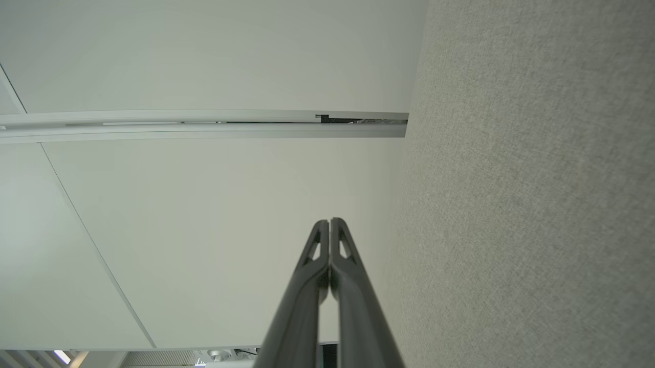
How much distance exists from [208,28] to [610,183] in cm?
71.7

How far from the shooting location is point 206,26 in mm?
557

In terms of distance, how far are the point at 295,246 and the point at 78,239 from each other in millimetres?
674

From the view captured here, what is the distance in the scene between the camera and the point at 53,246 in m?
0.764

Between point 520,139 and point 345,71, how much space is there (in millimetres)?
530

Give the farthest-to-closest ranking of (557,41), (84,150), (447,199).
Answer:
(84,150), (447,199), (557,41)

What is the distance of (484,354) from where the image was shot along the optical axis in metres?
0.200

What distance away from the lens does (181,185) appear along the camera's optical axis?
724 mm

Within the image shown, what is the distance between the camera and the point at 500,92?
0.188 m

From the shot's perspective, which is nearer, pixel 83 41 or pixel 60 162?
pixel 83 41

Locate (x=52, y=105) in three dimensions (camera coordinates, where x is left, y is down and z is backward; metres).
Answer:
(0.697, -0.252, -0.603)

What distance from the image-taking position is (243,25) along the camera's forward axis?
1.832 feet

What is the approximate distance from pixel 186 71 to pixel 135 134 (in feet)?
0.721

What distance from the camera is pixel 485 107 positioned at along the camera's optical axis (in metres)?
0.206

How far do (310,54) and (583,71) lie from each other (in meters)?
0.573

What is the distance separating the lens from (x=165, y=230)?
30.89 inches

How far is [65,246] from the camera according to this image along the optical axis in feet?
2.512

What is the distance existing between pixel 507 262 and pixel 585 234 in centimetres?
5.9

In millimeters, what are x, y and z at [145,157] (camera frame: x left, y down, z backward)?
(499, -129, -681)

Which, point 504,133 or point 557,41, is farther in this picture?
point 504,133

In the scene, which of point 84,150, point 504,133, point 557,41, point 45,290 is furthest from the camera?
point 45,290

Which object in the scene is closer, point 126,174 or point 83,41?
point 83,41

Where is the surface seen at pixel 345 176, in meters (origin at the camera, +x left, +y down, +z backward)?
(-0.051, -0.082, -0.730)
